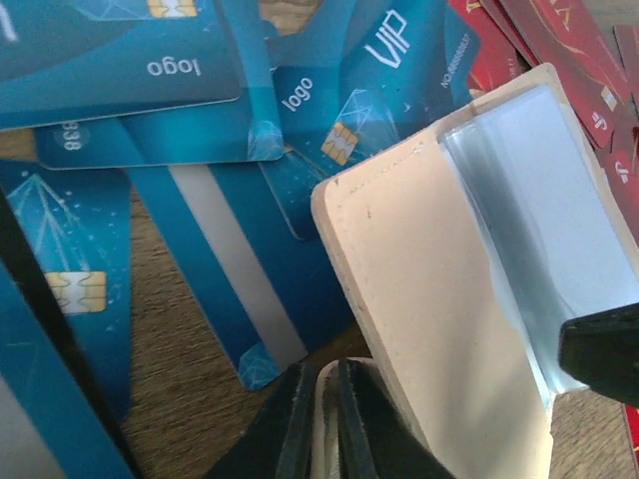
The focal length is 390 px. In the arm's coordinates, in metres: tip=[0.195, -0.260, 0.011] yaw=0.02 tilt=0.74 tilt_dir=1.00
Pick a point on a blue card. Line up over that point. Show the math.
Blue card: pixel (74, 220)
Spot straight below the gripper: (326, 385)
Offset right in the image ≈ -0.056 m
Offset up in the image ≈ 0.037 m
Image right, in the arm's axes = (cos(yaw), sin(yaw)) = (cos(0.02), sin(0.02)) = (1.000, 0.020)
Image up, in the arm's axes = (-sin(yaw), cos(yaw)) = (-0.020, 1.000)
Move = offset right × image right + offset up × image up = -0.056 × (1.000, 0.020) + 0.037 × (-0.020, 1.000) = (-0.057, 0.036) m
Target = tip + move = (0.195, -0.260) + (-0.057, 0.036) = (0.138, -0.224) m
Length of the move = √((-0.057)² + 0.036²) = 0.067 m
Lined up before moving (within 0.02 m)? 0.067 ≥ 0.02, so no
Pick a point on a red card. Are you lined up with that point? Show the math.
Red card: pixel (495, 67)
Spot straight below the gripper: (326, 385)
Offset right in the image ≈ 0.074 m
Offset up in the image ≈ 0.109 m
Image right, in the arm's axes = (cos(yaw), sin(yaw)) = (cos(0.02), sin(0.02)) = (1.000, 0.020)
Image up, in the arm's axes = (-sin(yaw), cos(yaw)) = (-0.020, 1.000)
Move = offset right × image right + offset up × image up = 0.074 × (1.000, 0.020) + 0.109 × (-0.020, 1.000) = (0.072, 0.110) m
Target = tip + move = (0.195, -0.260) + (0.072, 0.110) = (0.267, -0.150) m
Length of the move = √(0.072² + 0.110²) = 0.131 m
Lined up (within 0.02 m)? 0.131 ≥ 0.02, so no
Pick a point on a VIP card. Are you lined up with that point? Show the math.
VIP card: pixel (360, 87)
Spot straight below the gripper: (326, 385)
Offset right in the image ≈ 0.014 m
Offset up in the image ≈ 0.084 m
Image right, in the arm's axes = (cos(yaw), sin(yaw)) = (cos(0.02), sin(0.02)) = (1.000, 0.020)
Image up, in the arm's axes = (-sin(yaw), cos(yaw)) = (-0.020, 1.000)
Move = offset right × image right + offset up × image up = 0.014 × (1.000, 0.020) + 0.084 × (-0.020, 1.000) = (0.012, 0.084) m
Target = tip + move = (0.195, -0.260) + (0.012, 0.084) = (0.207, -0.176) m
Length of the move = √(0.012² + 0.084²) = 0.085 m
Lined up (within 0.02 m)? 0.085 ≥ 0.02, so no
